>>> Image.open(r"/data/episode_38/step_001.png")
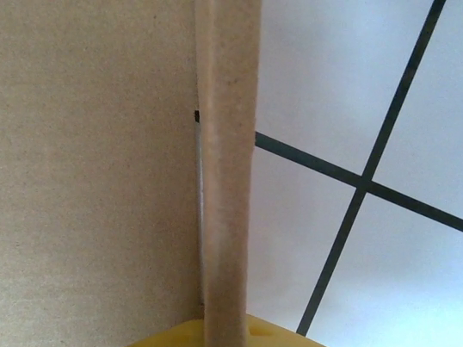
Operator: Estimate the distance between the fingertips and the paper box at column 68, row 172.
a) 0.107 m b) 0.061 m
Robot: b)
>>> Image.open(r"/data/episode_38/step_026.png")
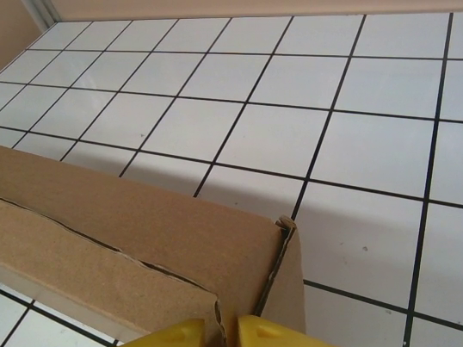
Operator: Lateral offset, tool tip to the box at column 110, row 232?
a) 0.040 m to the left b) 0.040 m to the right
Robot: a)
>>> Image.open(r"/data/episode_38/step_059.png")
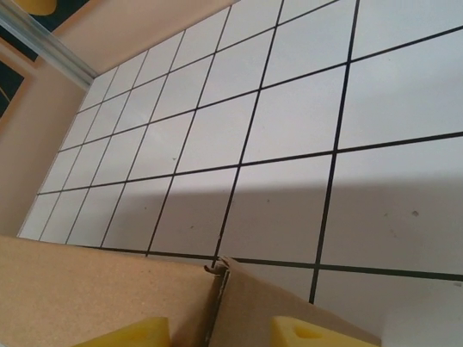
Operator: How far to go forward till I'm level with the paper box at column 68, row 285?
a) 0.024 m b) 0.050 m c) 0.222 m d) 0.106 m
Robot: b)
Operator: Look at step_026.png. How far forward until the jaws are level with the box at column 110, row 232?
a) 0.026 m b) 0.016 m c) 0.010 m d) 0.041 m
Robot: d)
